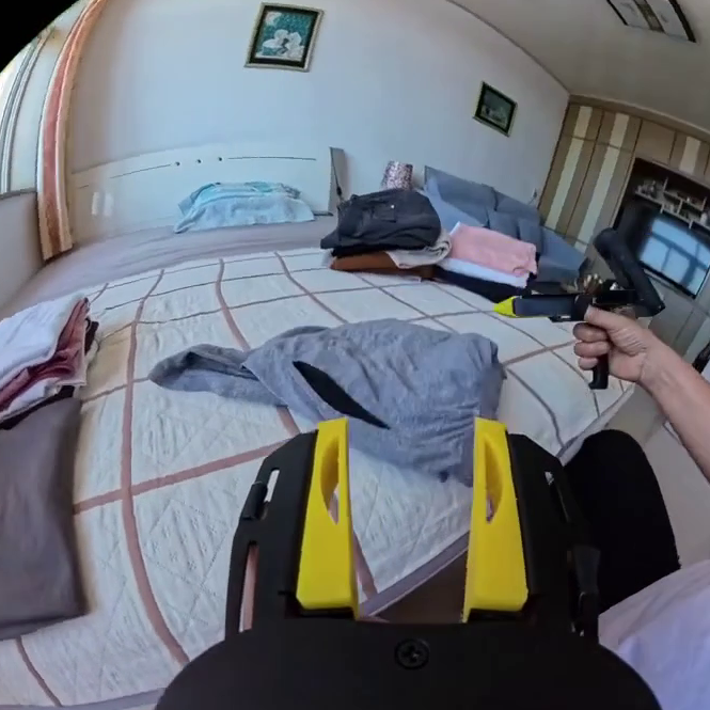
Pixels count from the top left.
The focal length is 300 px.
How far is the spot at pixel (257,275) from me, looking through this camera? Answer: roughly 2.8 feet
Depth to the spot at pixel (208,227), please. Answer: roughly 5.4 feet
What distance is the spot at pixel (282,564) from the camera at? Answer: roughly 0.2 feet
Find the depth of the spot at pixel (257,211). Answer: roughly 5.9 feet
Find the distance between the spot at pixel (600,215) and the camera. Answer: roughly 9.6 feet
Give the depth of the spot at pixel (266,227) relative to the camera. Answer: roughly 5.3 feet
How far into the scene is the spot at pixel (520,222), counting from the camera? Answer: roughly 10.2 feet
